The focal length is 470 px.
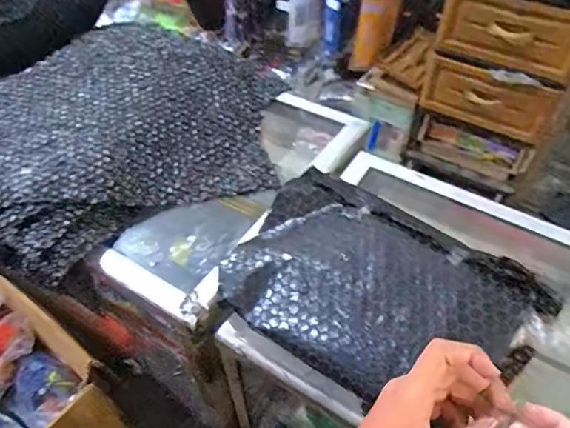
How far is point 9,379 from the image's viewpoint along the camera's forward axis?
88.4cm

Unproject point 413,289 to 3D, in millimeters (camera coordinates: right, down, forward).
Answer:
(124, 74, 460)

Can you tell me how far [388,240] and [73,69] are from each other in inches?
23.18

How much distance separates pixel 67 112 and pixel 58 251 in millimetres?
239

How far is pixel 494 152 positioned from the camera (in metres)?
1.76

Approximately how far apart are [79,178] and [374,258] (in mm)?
394

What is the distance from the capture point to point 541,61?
4.665ft

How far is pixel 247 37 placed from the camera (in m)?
2.37

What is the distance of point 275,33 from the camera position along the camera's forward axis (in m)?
2.45

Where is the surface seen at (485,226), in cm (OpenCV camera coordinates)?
(73.6, 5.0, 177.2)

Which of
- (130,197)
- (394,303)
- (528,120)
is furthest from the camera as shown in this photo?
(528,120)

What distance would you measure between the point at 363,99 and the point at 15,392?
5.011 ft

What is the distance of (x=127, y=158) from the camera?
0.65 metres

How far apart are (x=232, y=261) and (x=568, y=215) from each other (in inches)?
62.64

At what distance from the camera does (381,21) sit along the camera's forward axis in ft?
6.48

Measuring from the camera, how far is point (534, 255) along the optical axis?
1.73 meters

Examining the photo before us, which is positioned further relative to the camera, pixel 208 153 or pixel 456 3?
pixel 456 3

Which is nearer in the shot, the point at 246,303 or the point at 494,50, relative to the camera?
the point at 246,303

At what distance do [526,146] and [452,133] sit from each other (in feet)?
0.82

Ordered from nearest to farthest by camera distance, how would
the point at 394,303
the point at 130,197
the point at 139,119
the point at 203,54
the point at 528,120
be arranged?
the point at 394,303
the point at 130,197
the point at 139,119
the point at 203,54
the point at 528,120

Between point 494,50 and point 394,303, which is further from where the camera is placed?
point 494,50

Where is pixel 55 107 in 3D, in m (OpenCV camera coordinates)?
(-0.338, -0.155, 0.703)

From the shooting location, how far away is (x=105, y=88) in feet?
2.44
